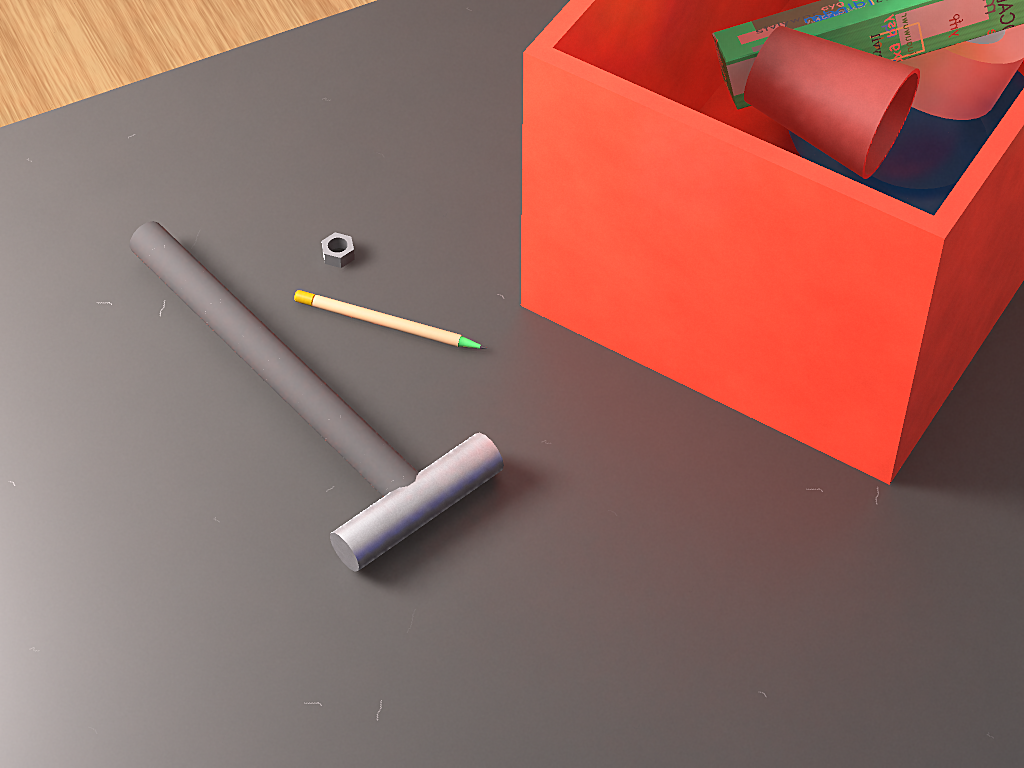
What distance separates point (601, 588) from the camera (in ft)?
4.453

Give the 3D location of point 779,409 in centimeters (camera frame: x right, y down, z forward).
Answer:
(16.1, 1.5, 141.3)

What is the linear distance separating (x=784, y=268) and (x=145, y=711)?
0.434m

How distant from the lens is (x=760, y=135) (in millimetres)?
1578

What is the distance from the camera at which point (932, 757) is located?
1.290 m

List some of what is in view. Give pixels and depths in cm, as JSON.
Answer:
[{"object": "nut", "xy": [340, 256], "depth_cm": 150.0}, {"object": "hammer", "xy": [325, 412], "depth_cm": 140.5}]

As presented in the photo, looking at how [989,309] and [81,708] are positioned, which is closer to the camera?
[81,708]

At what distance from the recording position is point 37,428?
4.682ft

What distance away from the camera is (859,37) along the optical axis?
145.1 centimetres

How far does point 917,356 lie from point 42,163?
23.99 inches

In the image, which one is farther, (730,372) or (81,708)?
(730,372)

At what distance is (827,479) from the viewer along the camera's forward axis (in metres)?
1.406

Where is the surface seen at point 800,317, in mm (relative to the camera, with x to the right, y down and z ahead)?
(165, -38, 1342)

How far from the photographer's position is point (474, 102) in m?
1.600

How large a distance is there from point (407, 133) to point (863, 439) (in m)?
0.394

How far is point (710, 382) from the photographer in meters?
1.433

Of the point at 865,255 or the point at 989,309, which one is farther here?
the point at 989,309

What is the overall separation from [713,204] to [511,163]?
27.8cm
